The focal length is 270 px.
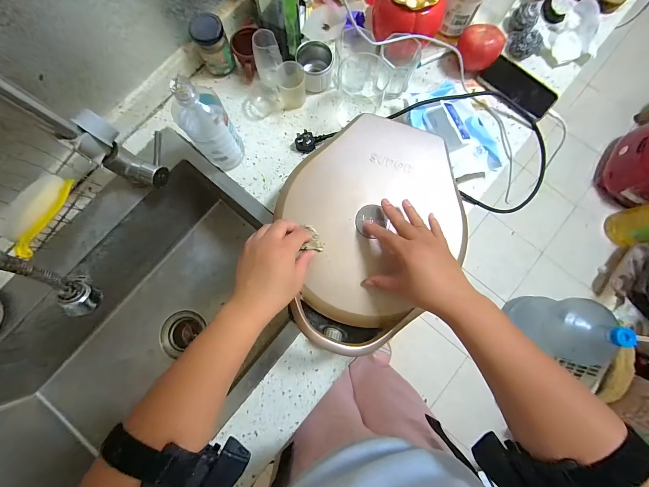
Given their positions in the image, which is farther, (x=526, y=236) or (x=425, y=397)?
(x=526, y=236)

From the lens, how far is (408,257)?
0.31m

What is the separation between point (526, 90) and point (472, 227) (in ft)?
2.84

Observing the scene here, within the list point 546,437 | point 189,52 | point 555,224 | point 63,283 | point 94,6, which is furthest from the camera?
point 555,224

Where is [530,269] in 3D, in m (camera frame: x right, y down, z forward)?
(0.999, 0.128, 1.332)

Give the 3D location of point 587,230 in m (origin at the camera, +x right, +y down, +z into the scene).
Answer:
(1.312, -0.063, 1.366)

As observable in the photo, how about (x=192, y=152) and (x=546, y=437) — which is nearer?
(x=546, y=437)

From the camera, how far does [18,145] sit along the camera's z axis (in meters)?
0.41

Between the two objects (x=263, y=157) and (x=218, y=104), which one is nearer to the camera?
(x=218, y=104)

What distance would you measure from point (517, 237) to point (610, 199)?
56.5 centimetres

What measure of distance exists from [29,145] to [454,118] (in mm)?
696

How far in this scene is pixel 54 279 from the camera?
29.7 cm

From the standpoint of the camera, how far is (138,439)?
0.23 metres

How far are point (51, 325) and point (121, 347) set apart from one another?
14.4 centimetres

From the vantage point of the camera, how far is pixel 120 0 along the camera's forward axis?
0.40 m

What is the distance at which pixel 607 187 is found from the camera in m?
1.40

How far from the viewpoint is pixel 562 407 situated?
234 millimetres

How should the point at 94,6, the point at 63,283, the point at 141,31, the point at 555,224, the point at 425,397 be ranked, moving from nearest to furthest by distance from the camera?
the point at 63,283 < the point at 94,6 < the point at 141,31 < the point at 425,397 < the point at 555,224

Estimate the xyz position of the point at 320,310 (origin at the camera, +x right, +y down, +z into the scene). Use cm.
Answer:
(-0.6, 9.6, 39.4)

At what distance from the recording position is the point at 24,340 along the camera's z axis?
0.50m

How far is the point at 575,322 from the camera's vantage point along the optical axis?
0.94 meters

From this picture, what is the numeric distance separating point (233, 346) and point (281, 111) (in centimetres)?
44.9

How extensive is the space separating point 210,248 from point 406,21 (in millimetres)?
619
